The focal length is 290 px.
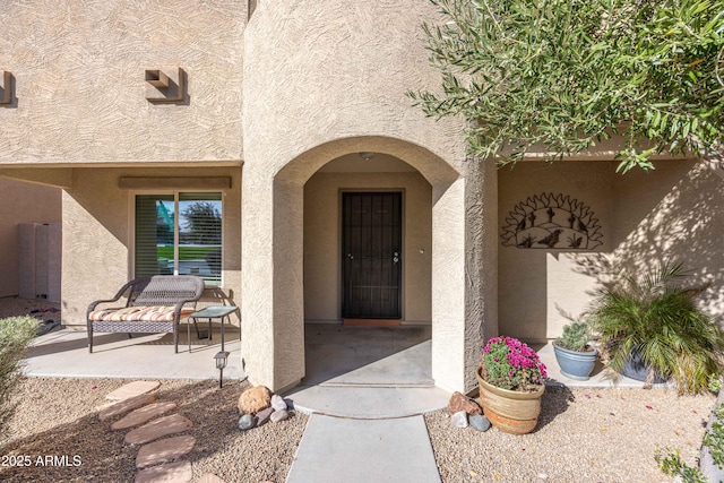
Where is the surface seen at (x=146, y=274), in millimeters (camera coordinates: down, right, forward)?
(690, -4529, 6074)

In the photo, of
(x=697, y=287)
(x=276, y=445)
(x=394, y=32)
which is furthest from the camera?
(x=697, y=287)

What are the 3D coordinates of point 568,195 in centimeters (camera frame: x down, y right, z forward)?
(-85, 379, 531)

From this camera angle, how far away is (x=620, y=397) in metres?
3.79

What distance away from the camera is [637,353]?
4.00 meters

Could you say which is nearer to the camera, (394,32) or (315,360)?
(394,32)

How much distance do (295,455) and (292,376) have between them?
1.10 m

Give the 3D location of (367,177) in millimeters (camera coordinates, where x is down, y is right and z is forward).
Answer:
(-1415, 112, 6340)

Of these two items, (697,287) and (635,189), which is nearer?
(697,287)

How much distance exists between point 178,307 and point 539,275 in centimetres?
644

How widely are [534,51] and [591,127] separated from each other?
757 millimetres

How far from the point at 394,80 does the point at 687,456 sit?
196 inches

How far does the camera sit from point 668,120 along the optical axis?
6.79ft

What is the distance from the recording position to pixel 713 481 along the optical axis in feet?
7.56

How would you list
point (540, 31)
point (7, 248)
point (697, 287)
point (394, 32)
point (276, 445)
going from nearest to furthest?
point (540, 31), point (276, 445), point (394, 32), point (697, 287), point (7, 248)

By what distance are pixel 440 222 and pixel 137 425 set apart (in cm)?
428

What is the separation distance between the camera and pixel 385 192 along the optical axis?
649cm

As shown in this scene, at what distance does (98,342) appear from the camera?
5359 millimetres

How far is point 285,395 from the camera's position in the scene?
146 inches

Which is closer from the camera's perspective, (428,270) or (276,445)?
(276,445)

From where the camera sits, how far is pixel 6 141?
4.37 m

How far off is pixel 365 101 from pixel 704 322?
17.5ft

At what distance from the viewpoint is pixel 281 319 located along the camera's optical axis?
3.76 metres
